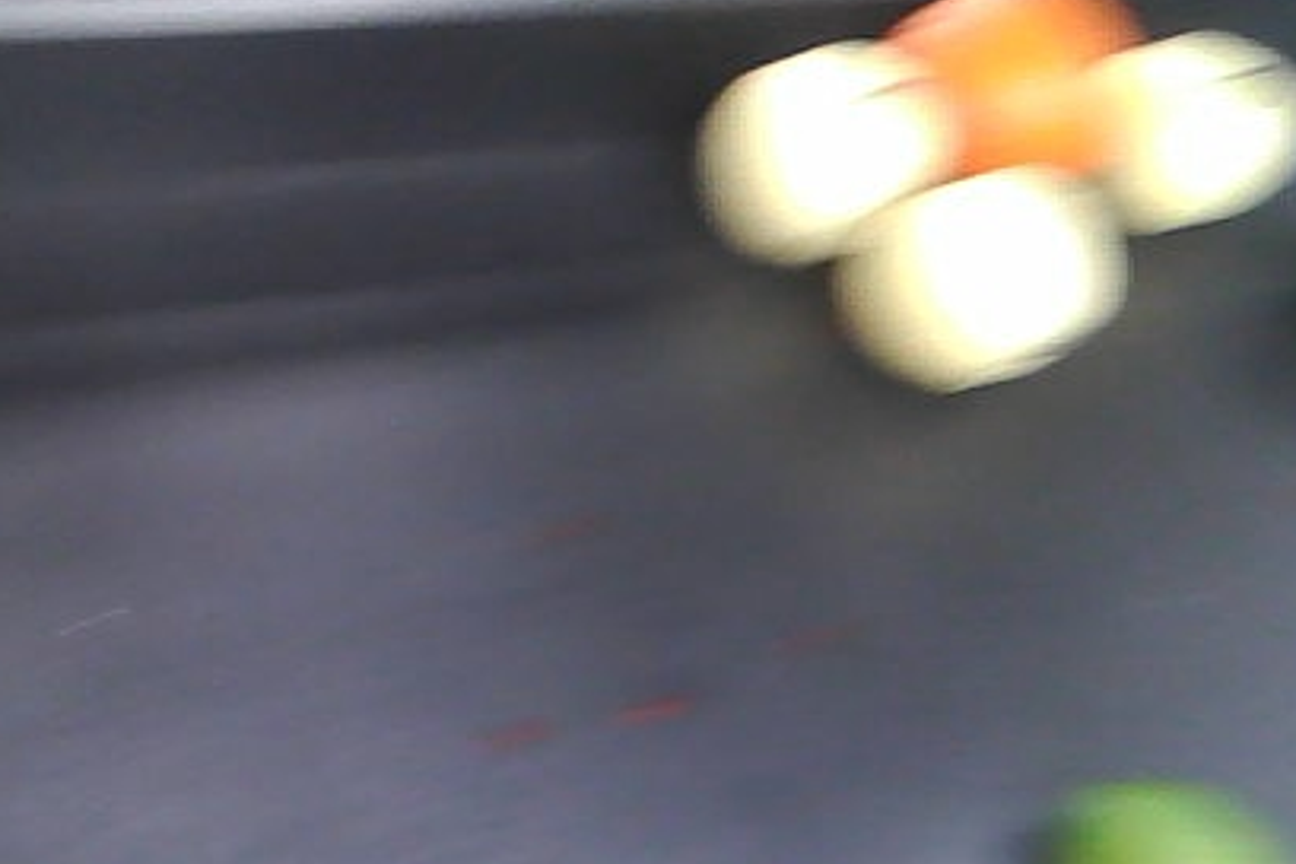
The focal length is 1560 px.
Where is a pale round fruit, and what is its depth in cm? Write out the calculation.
Position in the image: (824, 135)
Endpoints: (710, 221), (919, 71)
Size in the image = √((919 − 710)² + (221 − 71)²) = 257 px
Physical size ≈ 10.0 cm
Depth = focal length × physical size ÷ size in the image = 1560 × 10.0 ÷ 257 = 60.7 cm
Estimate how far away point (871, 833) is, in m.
0.474
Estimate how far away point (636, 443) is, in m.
0.563
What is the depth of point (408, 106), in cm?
63.1
